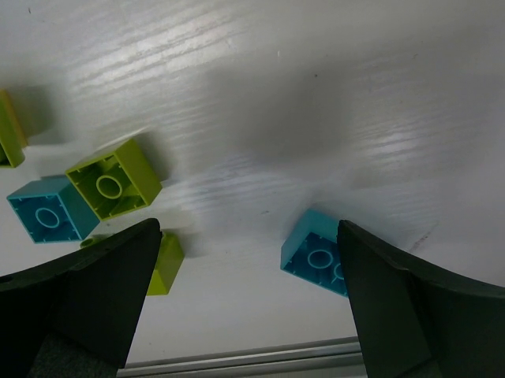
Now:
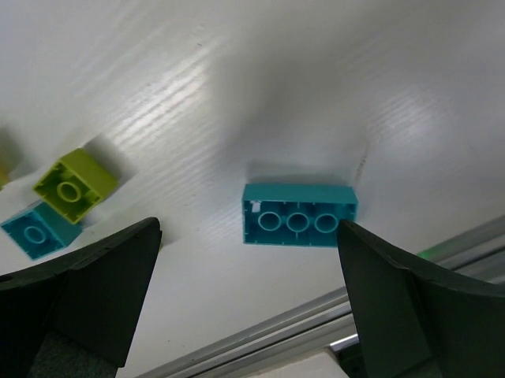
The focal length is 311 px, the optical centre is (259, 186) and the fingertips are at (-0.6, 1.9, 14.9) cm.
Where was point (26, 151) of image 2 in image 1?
[61, 118]
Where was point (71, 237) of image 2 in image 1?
[89, 229]
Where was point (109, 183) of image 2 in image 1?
[155, 187]
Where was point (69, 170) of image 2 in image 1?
[119, 166]
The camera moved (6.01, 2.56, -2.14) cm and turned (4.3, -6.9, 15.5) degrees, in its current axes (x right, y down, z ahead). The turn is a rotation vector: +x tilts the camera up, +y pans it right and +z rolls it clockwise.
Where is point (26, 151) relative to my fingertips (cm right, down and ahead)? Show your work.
In image 1: (61, 118)
Lens distortion: small
With the camera's turn undone = (61, 118) rotated by (-4.3, 6.9, -15.5) degrees = (104, 192)
Shift in x = 104 - 26 = 78 px
Pixels from centre = 104 - 259 = -155 px
Depth = (focal length * move right - pixels from centre * move ahead) / shift = (311 * 6.01 - (-155) * (-2.14)) / 78 = (1869.11 - 331.7) / 78 = 1537.41 / 78 = 19.7 cm
Right of the camera ~ -15.0 cm
Down from the camera ~ -2.3 cm
From the fingertips = (right, down, depth) - fingertips = (-15.0, -2.3, 19.7) - (-0.6, 1.9, 14.9) = (-14.4, -4.2, 4.8) cm
Would closing now pinch that exact spot? no
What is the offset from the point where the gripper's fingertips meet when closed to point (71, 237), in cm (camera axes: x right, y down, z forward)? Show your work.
In image 1: (89, 229)
Lens distortion: small
With the camera's turn undone = (89, 229) rotated by (-4.3, 6.9, -15.5) degrees = (152, 288)
Shift in x = 152 - 71 = 81 px
Pixels from centre = 152 - 259 = -107 px
Depth = (focal length * move right - pixels from centre * move ahead) / shift = (311 * 6.01 - (-107) * (-2.14)) / 81 = (1869.11 - 228.98) / 81 = 1640.13 / 81 = 20.2 cm
Right of the camera ~ -12.4 cm
Down from the camera ~ 3.3 cm
From the fingertips = (right, down, depth) - fingertips = (-12.4, 3.3, 20.2) - (-0.6, 1.9, 14.9) = (-11.8, 1.4, 5.3) cm
Would closing now pinch that exact spot? no
